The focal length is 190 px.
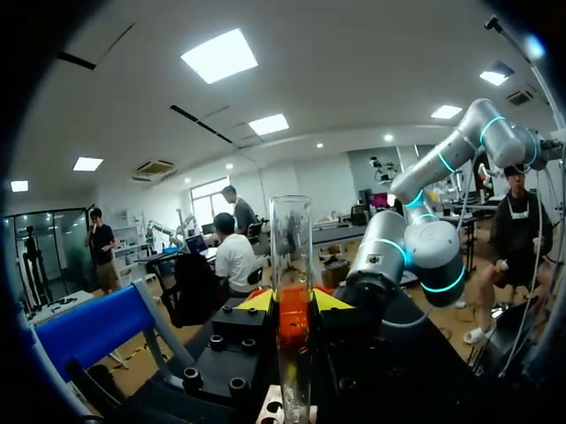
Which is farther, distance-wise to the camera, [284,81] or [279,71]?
[284,81]

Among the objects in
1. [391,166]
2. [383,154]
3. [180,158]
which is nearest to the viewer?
[391,166]

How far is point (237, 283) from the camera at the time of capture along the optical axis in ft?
5.223

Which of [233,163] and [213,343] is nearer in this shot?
[213,343]

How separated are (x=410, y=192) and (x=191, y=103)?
245.0 centimetres

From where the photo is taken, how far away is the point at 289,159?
196.72 inches

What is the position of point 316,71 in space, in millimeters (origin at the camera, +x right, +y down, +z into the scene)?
(280, -1751, 1676)

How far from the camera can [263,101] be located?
7.133ft

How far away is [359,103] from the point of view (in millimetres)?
2496

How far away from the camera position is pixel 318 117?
2966 mm

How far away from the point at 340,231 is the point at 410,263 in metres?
1.861

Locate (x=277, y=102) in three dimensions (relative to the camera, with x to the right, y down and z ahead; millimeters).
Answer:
(-211, -1683, 2262)

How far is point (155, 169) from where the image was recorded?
323.4 centimetres

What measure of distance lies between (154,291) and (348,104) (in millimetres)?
4863

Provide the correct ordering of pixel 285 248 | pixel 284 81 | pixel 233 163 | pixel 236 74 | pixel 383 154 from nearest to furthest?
pixel 285 248 → pixel 236 74 → pixel 284 81 → pixel 233 163 → pixel 383 154

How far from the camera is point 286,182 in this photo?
518.2 centimetres

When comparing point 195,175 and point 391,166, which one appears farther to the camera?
point 195,175

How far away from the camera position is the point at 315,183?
5104mm

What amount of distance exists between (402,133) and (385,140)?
548mm

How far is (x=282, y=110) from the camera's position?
253.8cm

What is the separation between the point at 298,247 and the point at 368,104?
3.376 meters

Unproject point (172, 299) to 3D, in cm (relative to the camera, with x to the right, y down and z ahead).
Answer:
(-89.3, 58.4, 111.3)

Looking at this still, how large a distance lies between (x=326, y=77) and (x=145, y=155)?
3.224m
